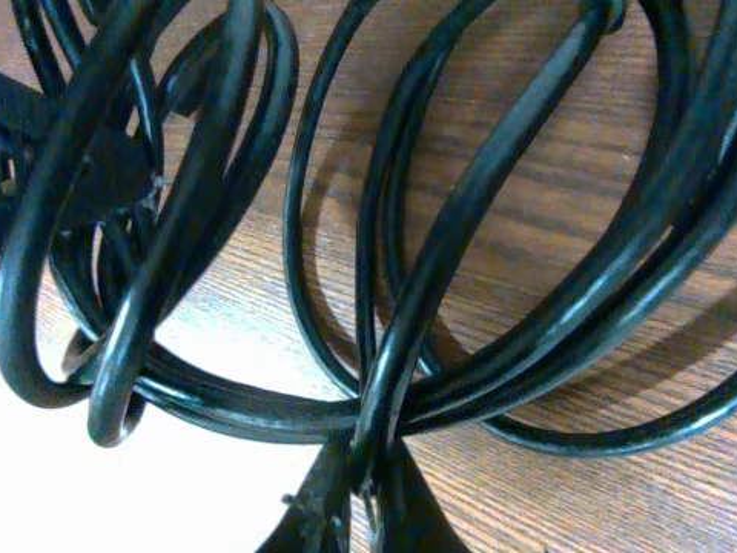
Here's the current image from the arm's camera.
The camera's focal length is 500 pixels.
**Question:** How far is the surface at [656, 404] from where the picture was taken? Reply in plain English.
**Answer:** The depth is 11.4 centimetres.

**Question:** Give me the depth of the surface at [435, 340]. Reply in plain English.
**Answer:** That's 14.2 centimetres.

**Question:** What's nearer the camera in this picture, the surface at [501, 435] or the surface at [284, 347]? Reply in plain English.
**Answer:** Looks like the surface at [501, 435].

**Question:** The surface at [547, 208] and the surface at [386, 463]: which one is nearer to the camera? Reply in plain English.
**Answer:** It's the surface at [386, 463].

